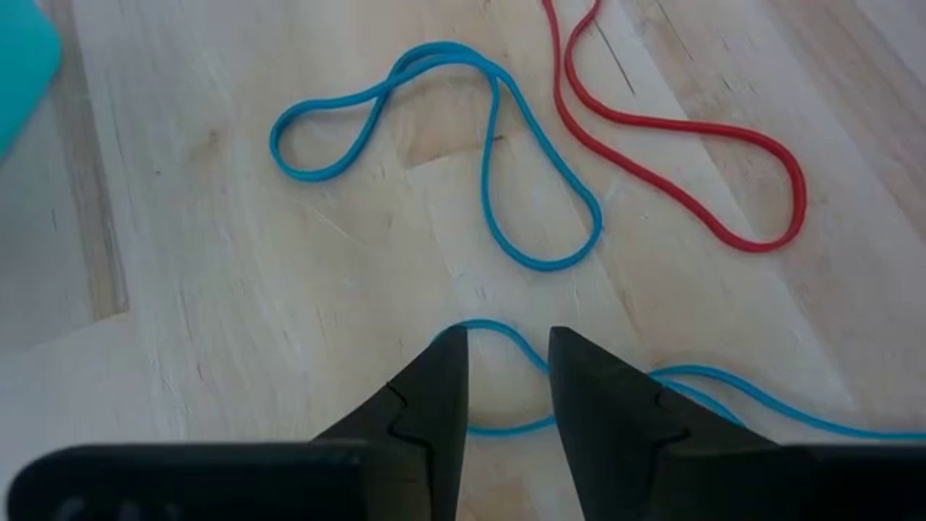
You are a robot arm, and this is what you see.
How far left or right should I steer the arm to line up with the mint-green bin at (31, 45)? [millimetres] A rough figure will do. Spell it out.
one hundred forty-six millimetres left
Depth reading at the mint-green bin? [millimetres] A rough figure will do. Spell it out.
one hundred forty-four millimetres
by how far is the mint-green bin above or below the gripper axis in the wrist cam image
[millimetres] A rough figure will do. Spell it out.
seventy millimetres up
